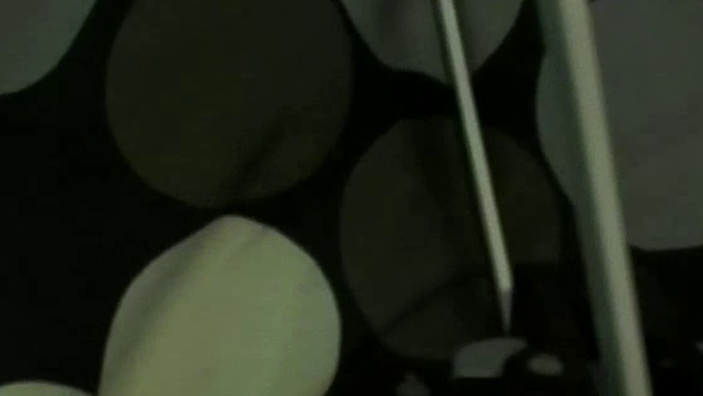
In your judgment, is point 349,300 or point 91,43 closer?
point 349,300

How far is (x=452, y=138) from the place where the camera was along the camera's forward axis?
19.0cm

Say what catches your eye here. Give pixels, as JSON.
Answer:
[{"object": "clothes hanger", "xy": [584, 99]}]

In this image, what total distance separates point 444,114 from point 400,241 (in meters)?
0.028

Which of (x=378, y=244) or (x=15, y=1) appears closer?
(x=378, y=244)

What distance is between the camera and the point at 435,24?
197mm

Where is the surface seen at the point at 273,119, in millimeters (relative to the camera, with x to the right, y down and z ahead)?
(-16, -16, 193)

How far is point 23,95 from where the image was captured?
0.203 metres

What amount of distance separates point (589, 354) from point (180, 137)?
0.311ft

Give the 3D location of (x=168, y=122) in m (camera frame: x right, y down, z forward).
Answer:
(-0.038, -0.015, 0.195)

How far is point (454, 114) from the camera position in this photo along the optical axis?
0.626 feet

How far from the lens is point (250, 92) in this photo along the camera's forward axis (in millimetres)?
195

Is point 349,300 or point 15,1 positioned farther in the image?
point 15,1

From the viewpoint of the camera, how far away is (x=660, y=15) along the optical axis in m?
0.194

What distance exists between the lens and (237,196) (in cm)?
19.0

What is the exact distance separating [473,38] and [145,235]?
0.258 feet

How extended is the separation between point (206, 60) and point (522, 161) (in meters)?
0.069

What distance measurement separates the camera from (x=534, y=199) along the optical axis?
7.30 inches
